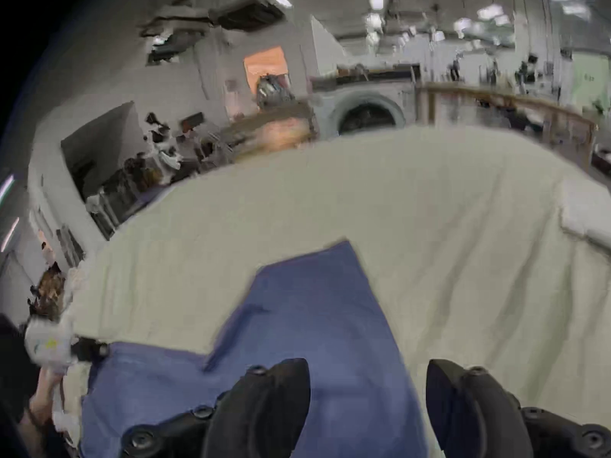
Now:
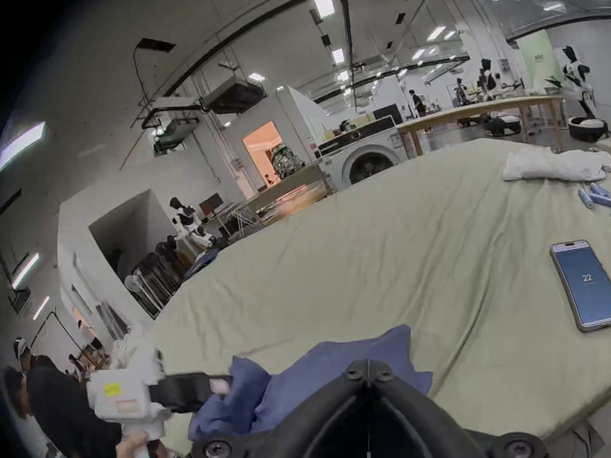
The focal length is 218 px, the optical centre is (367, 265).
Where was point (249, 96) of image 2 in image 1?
[265, 17]
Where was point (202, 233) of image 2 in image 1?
[172, 154]
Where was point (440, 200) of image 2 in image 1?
[456, 226]
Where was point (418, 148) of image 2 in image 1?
[431, 117]
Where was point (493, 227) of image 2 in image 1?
[539, 357]
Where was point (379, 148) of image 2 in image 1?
[385, 101]
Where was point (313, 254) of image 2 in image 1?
[223, 258]
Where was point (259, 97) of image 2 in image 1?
[275, 19]
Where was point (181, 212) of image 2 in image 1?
[155, 129]
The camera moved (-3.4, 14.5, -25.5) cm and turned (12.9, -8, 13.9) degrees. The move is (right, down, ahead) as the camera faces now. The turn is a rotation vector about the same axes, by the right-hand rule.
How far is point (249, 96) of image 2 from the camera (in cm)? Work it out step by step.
Match in image 1: (265, 17)
Lens distortion: too large to triangulate
Depth by eye ≈ 410.3 cm
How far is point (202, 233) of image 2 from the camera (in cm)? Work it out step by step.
Match in image 1: (172, 154)
Lens distortion: too large to triangulate
Depth by eye ≈ 330.0 cm
